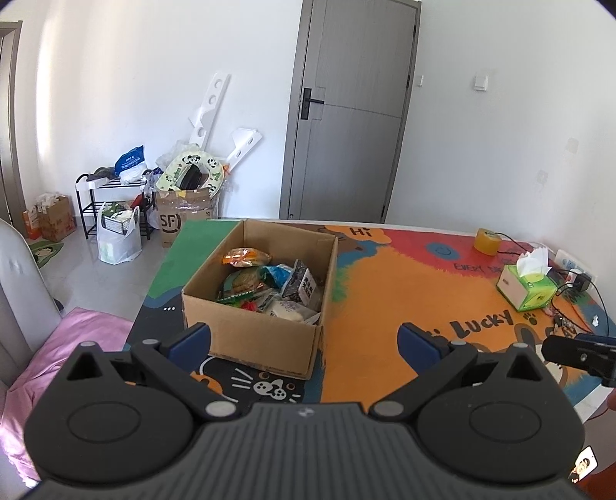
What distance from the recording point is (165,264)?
1.593 ft

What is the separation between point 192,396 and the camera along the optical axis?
0.063 m

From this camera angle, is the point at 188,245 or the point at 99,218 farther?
the point at 99,218

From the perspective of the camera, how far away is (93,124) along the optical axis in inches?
60.13

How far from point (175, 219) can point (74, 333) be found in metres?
1.242

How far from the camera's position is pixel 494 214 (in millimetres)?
1070

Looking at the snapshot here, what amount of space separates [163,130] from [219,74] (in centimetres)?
54.3

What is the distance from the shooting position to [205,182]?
1.656 meters

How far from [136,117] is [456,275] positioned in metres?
2.092

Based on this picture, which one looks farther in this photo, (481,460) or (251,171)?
(251,171)

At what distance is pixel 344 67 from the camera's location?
1.631 meters

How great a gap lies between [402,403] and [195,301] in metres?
0.257

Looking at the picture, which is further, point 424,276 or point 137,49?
point 137,49

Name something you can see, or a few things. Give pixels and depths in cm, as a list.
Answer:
- pink-cushioned seat (65,346): 53.7 cm
- grey door (354,115): 182.4 cm
- open cardboard box (250,334): 28.7 cm
- green tissue box (527,284): 44.7 cm
- yellow tape roll (487,241): 67.1 cm
- colourful table mat (385,292): 49.3 cm

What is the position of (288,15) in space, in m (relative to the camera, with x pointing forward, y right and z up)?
(1.390, -0.107, 1.602)

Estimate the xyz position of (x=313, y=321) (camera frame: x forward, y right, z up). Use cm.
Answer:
(30.4, 0.9, -6.8)

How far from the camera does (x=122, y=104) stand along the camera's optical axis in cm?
151.1

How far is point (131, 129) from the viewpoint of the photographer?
1.621m
